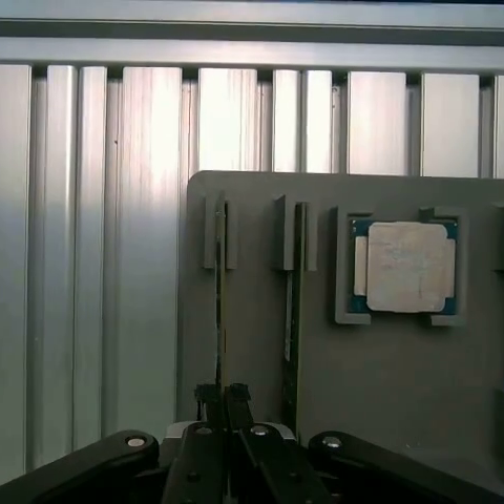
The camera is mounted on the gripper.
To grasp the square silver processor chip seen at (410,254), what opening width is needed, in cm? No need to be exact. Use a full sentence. The width of the square silver processor chip seen at (410,254) is 4 cm.
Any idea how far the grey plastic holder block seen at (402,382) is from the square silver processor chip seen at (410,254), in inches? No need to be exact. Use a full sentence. The straight-line distance between the grey plastic holder block seen at (402,382) and the square silver processor chip seen at (410,254) is 3 in.
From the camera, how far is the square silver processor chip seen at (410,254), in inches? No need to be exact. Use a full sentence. Along the camera's viewing axis, the square silver processor chip seen at (410,254) is 8 in out.
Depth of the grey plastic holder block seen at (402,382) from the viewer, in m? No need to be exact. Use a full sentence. The grey plastic holder block seen at (402,382) is at a depth of 0.21 m.
